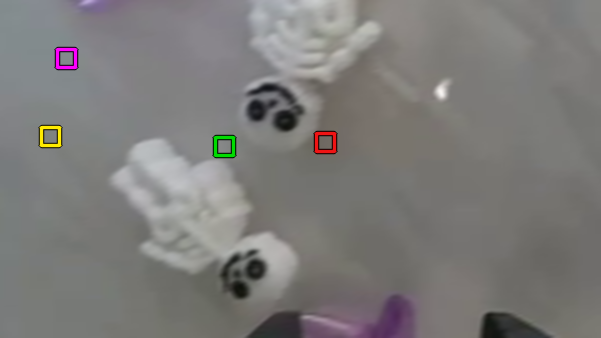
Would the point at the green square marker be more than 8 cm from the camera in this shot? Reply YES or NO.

YES.

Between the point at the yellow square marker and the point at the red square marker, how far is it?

Approx. 5.3 cm.

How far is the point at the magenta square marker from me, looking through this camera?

Approx. 12.5 cm.

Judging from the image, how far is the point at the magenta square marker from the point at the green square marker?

Approx. 3.3 cm.

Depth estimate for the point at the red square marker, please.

Approx. 11.3 cm.

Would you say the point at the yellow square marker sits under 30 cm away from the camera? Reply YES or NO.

YES.

